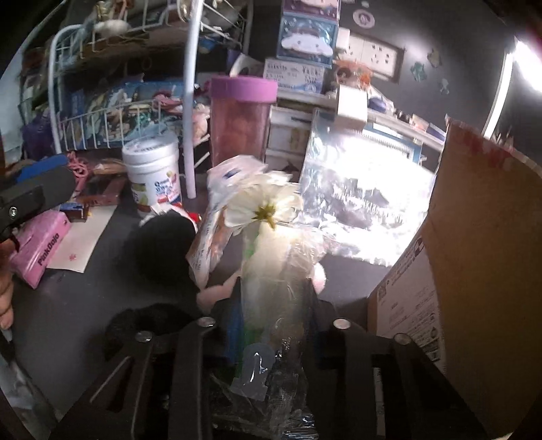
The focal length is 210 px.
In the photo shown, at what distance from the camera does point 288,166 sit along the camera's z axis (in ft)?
1.085

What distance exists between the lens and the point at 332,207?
24.9cm

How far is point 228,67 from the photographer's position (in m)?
0.260

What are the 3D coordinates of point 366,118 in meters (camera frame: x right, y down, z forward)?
(0.119, -0.138, 0.211)

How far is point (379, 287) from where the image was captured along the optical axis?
17.0 centimetres

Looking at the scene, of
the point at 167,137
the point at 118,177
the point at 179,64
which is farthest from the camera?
the point at 179,64

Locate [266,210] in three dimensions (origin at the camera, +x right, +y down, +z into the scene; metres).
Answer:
(-0.003, -0.013, 0.133)

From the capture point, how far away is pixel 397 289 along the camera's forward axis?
0.136 metres

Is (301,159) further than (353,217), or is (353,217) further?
(301,159)

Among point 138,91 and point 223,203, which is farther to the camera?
point 138,91

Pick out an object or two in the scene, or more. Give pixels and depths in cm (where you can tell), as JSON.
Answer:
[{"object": "purple lid", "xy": [243, 90], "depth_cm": 15.5}, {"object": "cardboard box", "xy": [474, 244]}]

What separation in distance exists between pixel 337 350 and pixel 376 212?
8.95 inches

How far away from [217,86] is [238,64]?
16.3 cm

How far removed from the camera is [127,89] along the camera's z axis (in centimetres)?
22.2

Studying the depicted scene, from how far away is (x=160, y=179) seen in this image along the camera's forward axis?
0.211 meters

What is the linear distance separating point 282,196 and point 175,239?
112 mm

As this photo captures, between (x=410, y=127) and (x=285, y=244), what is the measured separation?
286 mm

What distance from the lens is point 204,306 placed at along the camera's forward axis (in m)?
0.150
